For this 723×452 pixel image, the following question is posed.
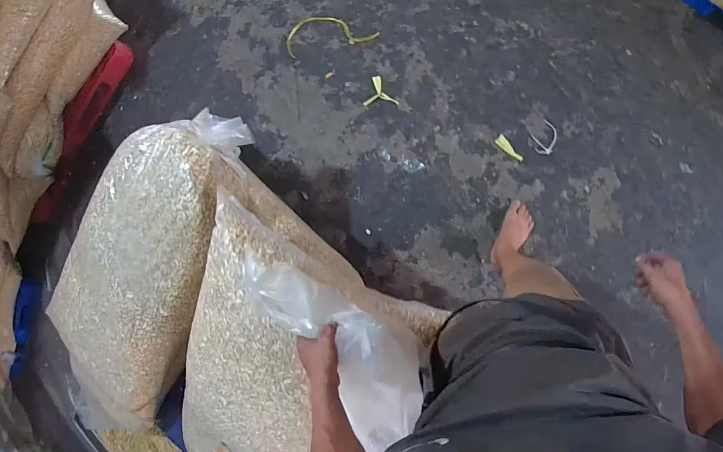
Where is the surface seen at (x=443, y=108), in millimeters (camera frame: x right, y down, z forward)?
(277, -406, 1289)

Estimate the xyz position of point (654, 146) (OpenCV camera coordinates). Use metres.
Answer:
(1.051, -0.281, 1.102)

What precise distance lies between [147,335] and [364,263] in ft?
2.572

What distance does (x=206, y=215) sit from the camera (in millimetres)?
916

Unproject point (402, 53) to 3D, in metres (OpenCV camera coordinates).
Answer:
(0.127, -0.621, 1.306)

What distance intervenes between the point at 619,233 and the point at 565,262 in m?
0.229

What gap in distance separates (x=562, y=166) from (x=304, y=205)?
36.83 inches

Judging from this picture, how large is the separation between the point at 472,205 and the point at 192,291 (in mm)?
934

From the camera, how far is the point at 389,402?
69.3cm

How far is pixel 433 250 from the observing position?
1315mm

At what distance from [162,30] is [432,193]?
154.9cm

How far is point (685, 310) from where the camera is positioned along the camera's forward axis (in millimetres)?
402

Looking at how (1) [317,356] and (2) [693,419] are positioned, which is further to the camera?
(1) [317,356]

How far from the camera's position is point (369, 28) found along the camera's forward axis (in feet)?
4.354

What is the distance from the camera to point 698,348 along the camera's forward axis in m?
0.359

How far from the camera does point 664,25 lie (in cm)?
105.8

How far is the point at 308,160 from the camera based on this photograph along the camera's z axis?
1.411 meters

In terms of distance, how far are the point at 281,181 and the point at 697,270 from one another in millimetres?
1651

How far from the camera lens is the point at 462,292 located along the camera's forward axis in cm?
130.3
